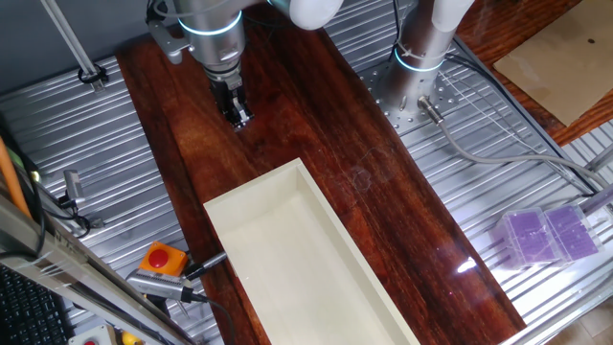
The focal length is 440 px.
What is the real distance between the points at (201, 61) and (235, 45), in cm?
6.5
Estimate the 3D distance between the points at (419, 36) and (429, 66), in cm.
9.8
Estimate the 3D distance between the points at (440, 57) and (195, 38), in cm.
61.2
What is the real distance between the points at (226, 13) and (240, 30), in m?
0.063
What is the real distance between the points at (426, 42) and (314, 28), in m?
0.433
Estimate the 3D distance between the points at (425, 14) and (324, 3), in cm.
40.2
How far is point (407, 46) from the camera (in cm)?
104.1
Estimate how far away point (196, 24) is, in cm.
66.9
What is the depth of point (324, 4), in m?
0.632
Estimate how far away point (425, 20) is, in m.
0.956
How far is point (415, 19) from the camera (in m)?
0.981
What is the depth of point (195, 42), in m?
0.708
